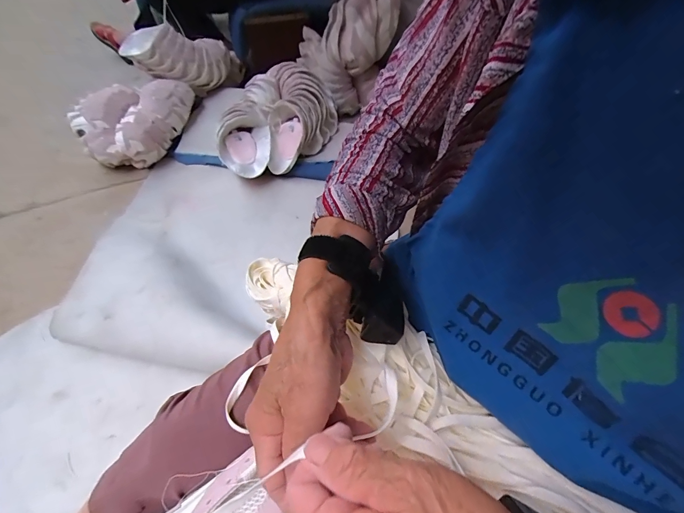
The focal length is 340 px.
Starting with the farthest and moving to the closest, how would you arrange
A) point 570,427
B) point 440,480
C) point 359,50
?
point 359,50 > point 570,427 > point 440,480

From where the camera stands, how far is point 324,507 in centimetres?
14.7

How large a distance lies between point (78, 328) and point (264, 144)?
0.690 m

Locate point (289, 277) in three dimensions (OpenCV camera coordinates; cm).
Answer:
(-5.5, 2.2, 35.4)

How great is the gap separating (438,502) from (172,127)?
4.363 feet

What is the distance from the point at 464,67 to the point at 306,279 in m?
0.172

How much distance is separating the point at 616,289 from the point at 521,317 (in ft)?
0.194

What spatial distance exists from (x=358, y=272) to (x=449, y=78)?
5.96 inches

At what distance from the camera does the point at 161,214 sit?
99.3 centimetres

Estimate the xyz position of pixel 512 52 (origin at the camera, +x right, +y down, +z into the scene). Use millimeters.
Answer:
(91, -109, 180)

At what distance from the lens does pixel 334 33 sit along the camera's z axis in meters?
1.113

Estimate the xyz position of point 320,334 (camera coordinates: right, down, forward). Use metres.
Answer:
(-0.013, 0.049, 0.213)

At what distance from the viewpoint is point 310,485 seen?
159mm

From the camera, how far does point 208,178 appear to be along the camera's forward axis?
3.693 feet

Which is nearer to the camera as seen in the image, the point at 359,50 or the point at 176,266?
the point at 176,266

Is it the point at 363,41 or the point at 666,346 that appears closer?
the point at 666,346

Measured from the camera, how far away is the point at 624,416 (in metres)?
0.191

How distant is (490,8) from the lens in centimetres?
18.8

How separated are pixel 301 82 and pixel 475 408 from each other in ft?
3.832

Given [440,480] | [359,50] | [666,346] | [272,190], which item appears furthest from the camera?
[359,50]

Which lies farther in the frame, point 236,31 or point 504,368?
point 236,31

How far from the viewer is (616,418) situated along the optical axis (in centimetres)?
19.5

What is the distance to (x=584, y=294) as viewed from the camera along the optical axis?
0.200 m
